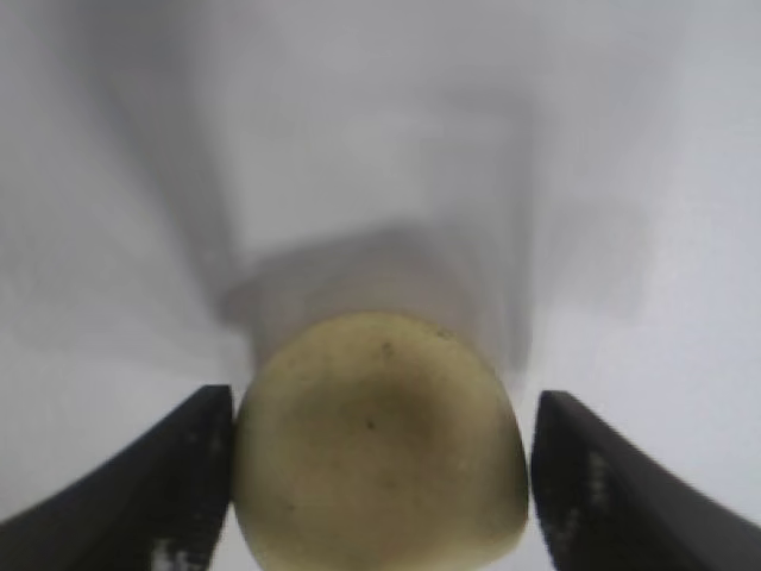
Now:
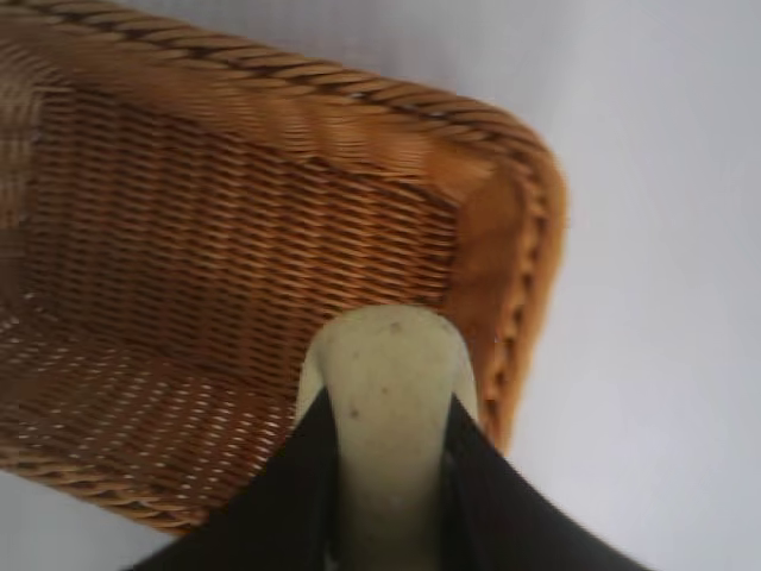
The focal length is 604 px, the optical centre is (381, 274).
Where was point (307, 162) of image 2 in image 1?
out of view
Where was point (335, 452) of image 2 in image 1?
on the gripper
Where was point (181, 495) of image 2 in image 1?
out of view
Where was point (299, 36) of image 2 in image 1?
out of view
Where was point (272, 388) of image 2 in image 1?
out of view
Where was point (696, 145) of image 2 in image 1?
out of view
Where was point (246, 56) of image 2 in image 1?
out of view
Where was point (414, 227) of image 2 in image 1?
out of view
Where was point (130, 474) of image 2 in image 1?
out of view
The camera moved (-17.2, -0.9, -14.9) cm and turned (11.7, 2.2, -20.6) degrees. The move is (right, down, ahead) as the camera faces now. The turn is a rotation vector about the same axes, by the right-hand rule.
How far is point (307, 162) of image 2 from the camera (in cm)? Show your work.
Match in image 1: out of view, so can't triangulate
Estimated depth ≈ 28.0 cm
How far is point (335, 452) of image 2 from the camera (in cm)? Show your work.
Match in image 1: it moves with the camera, so can't triangulate
Estimated depth ≈ 9.2 cm
